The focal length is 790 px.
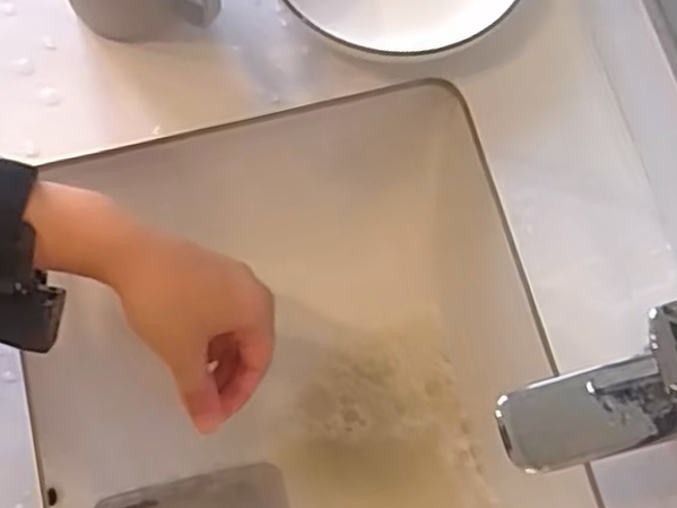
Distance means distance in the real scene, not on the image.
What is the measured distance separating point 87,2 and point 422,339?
0.33 metres

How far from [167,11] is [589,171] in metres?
0.28

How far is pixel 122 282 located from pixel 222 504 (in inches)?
9.51

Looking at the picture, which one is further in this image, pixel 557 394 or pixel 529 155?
pixel 529 155

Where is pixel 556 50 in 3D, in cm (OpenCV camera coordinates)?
(14.5, -13.6, 53.0)

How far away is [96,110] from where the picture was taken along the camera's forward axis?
0.48 meters

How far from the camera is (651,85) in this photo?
0.51m

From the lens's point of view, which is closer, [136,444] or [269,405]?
[136,444]

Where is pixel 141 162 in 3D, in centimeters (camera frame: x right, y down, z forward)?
(-12.9, -6.0, 50.4)

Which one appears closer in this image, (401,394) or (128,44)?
(128,44)

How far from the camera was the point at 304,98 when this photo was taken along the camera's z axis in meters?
0.50

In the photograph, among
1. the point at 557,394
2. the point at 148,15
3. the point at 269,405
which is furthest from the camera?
the point at 269,405

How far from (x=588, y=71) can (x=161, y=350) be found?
337mm

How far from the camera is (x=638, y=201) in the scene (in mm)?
508

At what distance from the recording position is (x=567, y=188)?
503 millimetres

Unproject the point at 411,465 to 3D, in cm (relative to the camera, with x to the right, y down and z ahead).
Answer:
(5.3, 15.4, 58.5)

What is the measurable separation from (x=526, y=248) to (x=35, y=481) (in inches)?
12.41

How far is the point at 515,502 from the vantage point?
57.3 cm

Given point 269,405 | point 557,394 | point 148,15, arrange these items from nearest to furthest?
1. point 557,394
2. point 148,15
3. point 269,405

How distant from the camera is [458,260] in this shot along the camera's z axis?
58.4 centimetres

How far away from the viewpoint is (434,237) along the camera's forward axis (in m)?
0.58

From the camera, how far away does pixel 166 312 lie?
0.39m
